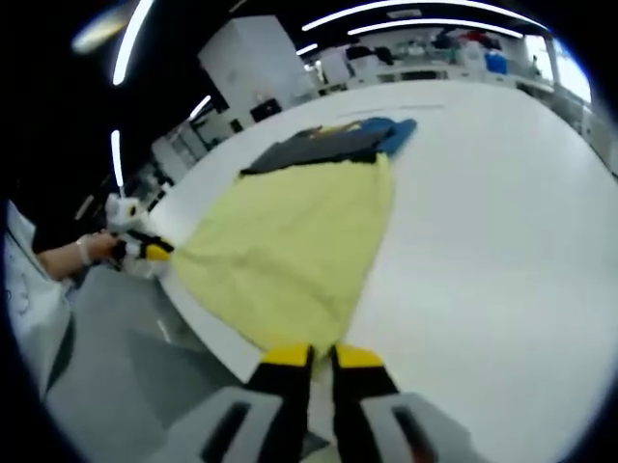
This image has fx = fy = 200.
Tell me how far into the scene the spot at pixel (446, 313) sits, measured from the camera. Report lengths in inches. Approximately 4.2 in
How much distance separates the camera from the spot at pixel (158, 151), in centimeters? Approximately 376.6 cm
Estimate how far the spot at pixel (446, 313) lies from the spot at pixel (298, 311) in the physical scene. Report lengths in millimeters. Approximately 107 mm
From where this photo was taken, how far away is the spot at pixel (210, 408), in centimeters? Approximately 4.4 cm
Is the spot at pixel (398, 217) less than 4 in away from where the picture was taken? No
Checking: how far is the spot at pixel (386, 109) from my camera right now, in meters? Approximately 0.402 m
